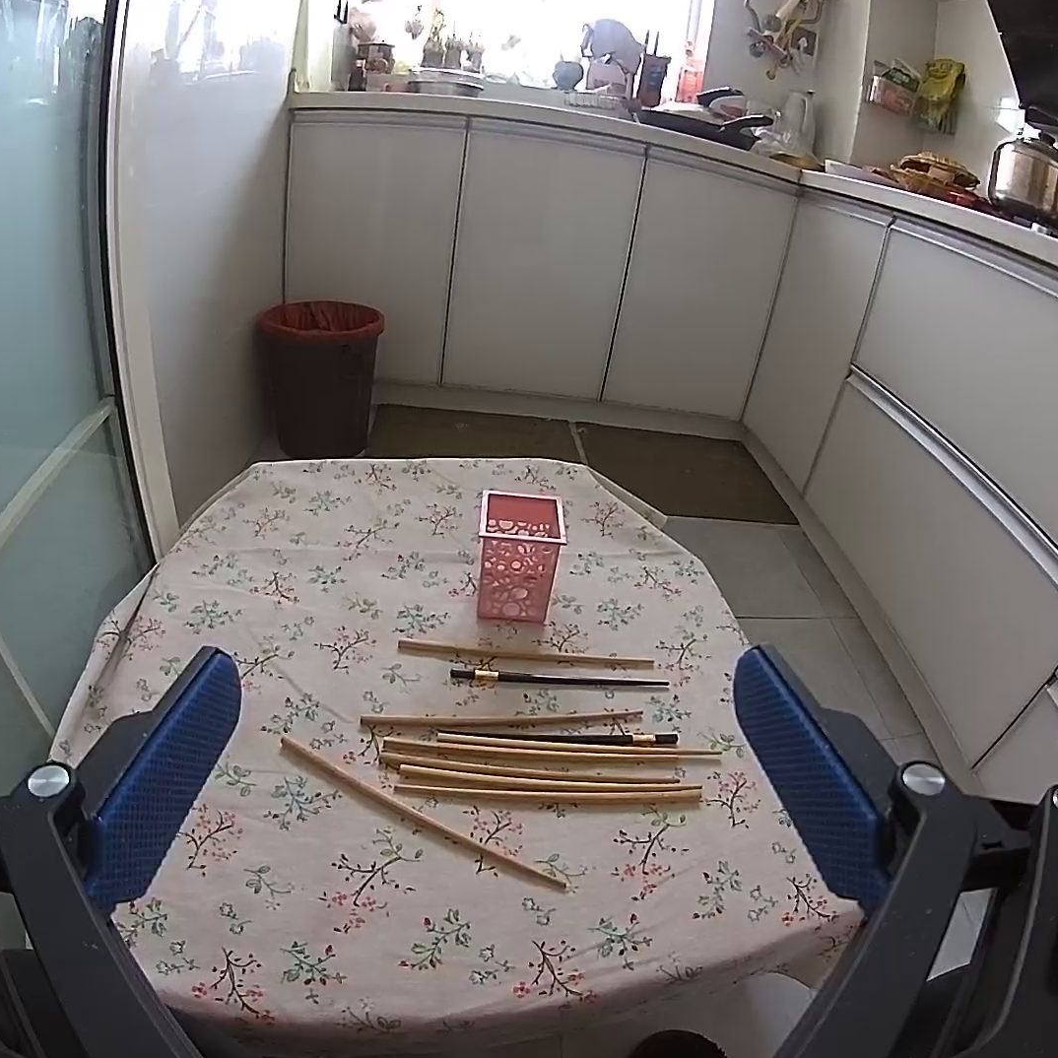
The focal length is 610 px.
Prompt: How wide is the pink holder from the gripper's point of view?
A. 7.2 cm B. 12.2 cm
Response: A.

Prompt: Between the pink holder at (521, 557) and the floral tabletop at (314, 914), how far is it?
A. 13.9 cm B. 34.8 cm C. 8.8 cm D. 22.0 cm
Response: B.

Prompt: Which object, the pink holder or the floral tabletop, has more distance to the camera?
A. the floral tabletop B. the pink holder
Response: B.

Prompt: The pink holder, length end to end?
A. 22.7 cm B. 12.8 cm
Response: B.

